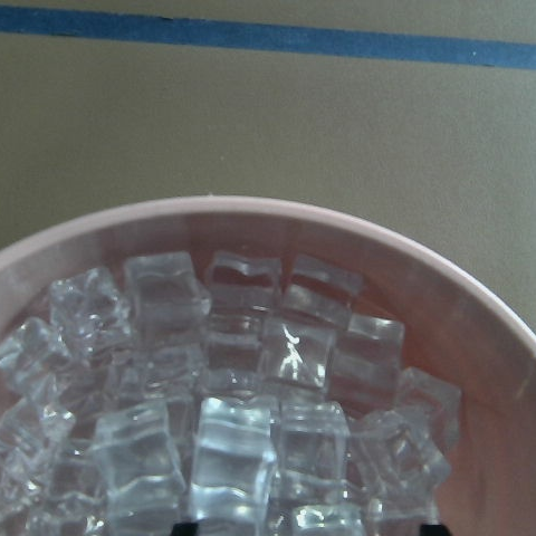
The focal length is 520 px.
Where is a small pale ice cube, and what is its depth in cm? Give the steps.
Position in the image: (315, 519)
Endpoints: (293, 519), (360, 519)
Apparent size = 360 - 293 = 67 px
Real size ≈ 2.2 cm
Distance from the camera = focal length × real size / apparent size = 520 × 2.2 / 67 = 17.1 cm
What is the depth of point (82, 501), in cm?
16.4
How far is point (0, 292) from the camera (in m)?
0.127
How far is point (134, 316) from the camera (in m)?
0.157
